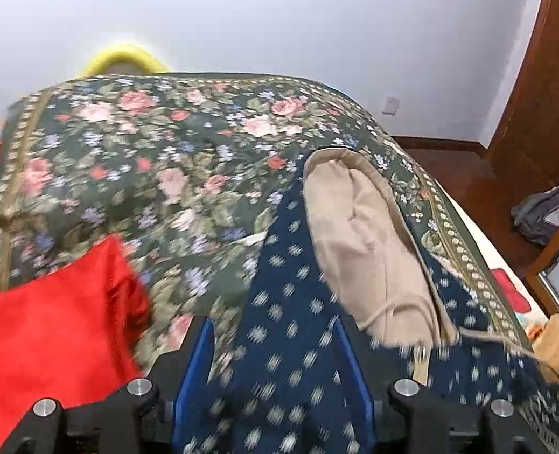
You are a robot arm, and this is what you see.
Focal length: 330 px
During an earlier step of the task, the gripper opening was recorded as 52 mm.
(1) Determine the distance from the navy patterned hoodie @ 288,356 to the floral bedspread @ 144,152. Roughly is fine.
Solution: 33 centimeters
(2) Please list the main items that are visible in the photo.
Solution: Navy hoodie, floral bedspread, red fabric item, gripper jaws
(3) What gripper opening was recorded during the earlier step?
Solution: The recorded gripper opening was 52 mm.
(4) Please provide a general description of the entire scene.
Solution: A navy patterned hoodie with a beige-lined hood lies on a bed covered with a dark green floral bedspread, and a red fabric item lies to its left. The two open jaws of a gripper extend into view from the bottom of the image. A pale wall, a wooden floor and part of a brown wooden surface are visible in the background.
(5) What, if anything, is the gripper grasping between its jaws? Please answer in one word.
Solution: Nothing
